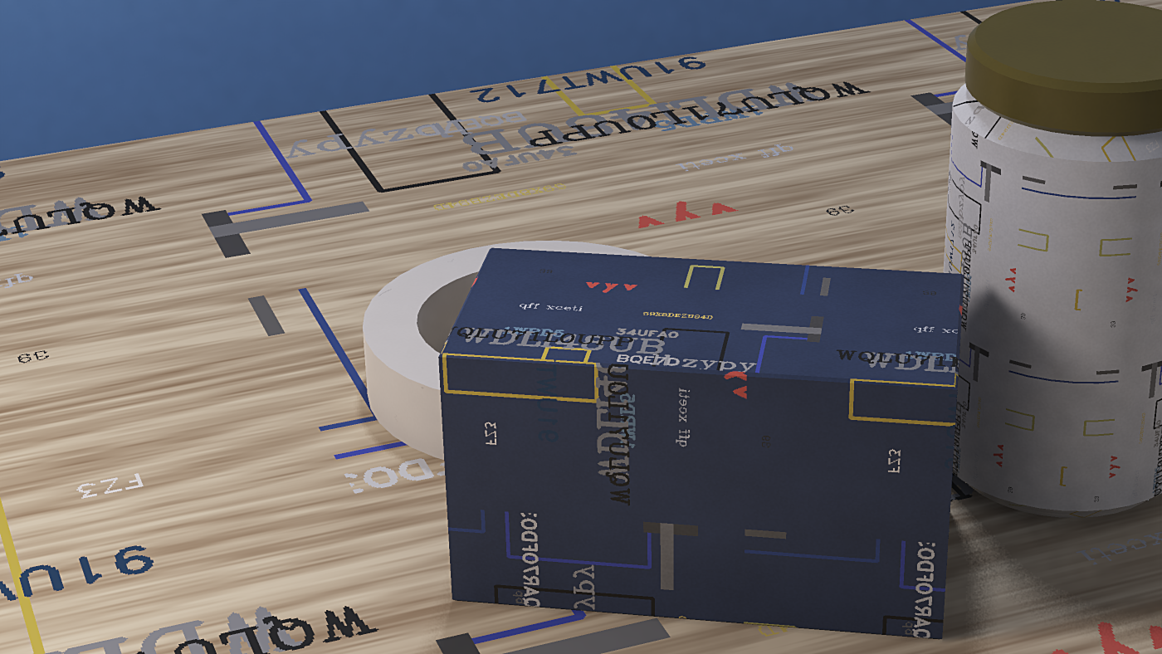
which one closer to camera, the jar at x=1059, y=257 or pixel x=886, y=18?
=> The jar at x=1059, y=257
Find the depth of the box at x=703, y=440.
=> 601 mm
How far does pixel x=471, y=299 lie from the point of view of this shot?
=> 630 mm
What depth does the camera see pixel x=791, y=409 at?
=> 592 mm
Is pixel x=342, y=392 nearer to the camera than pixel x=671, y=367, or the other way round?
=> Pixel x=671, y=367
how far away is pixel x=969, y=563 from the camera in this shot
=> 649 mm
